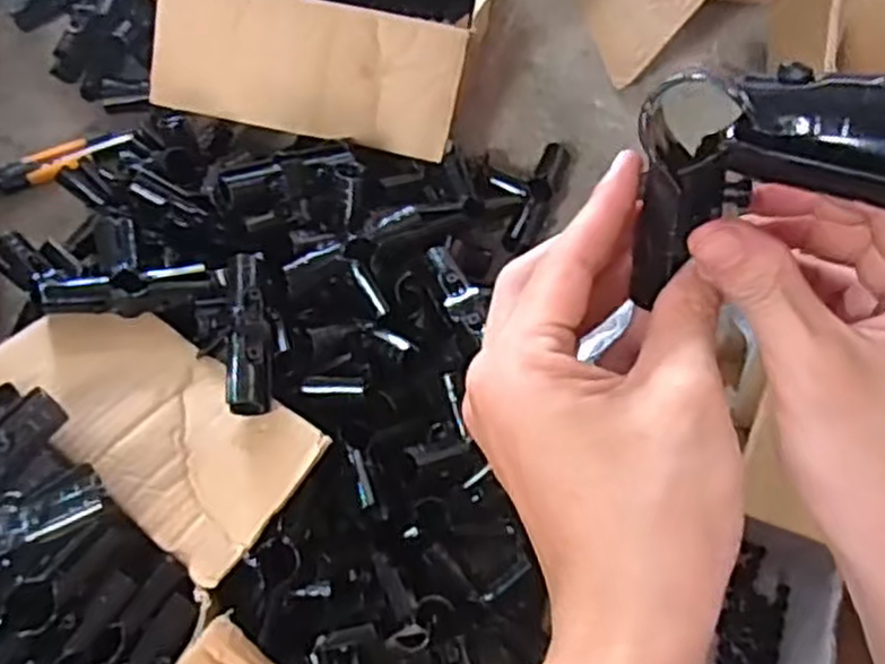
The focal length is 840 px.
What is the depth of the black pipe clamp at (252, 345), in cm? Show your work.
Edges: (249, 254), (249, 417)
True size ≈ 13.0 cm
Size in pixels = 417 - 254 = 163 px
Depth = focal length × true size / size in pixels = 840 × 13.0 / 163 = 67.0 cm
